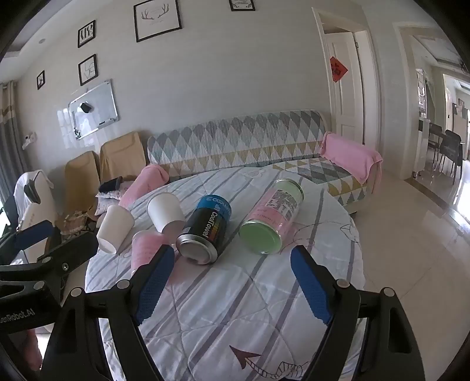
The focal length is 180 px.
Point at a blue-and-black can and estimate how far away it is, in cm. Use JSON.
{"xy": [199, 241], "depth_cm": 24.0}
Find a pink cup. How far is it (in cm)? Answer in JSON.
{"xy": [147, 242], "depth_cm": 23.8}
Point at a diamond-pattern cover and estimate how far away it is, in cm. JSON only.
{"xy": [270, 138], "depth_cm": 142.9}
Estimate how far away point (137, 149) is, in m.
1.407
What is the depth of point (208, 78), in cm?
130.4
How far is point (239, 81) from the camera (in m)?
1.350
